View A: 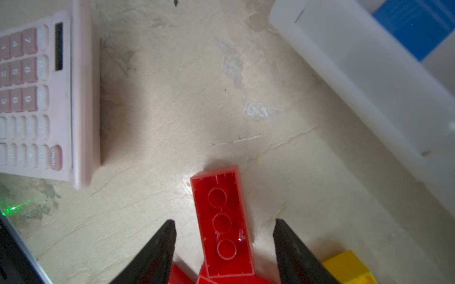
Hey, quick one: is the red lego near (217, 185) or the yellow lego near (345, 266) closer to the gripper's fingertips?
the red lego
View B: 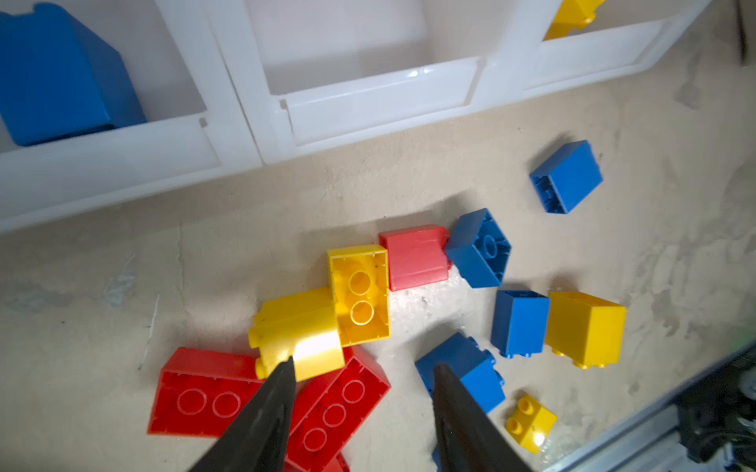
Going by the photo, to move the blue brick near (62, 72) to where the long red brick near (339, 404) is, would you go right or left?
right
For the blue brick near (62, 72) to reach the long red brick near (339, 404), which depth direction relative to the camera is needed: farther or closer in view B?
farther
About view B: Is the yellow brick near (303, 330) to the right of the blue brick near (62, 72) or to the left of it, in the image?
right
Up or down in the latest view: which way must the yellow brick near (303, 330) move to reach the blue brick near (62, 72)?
up
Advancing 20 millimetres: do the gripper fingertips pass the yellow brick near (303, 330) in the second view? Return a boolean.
false
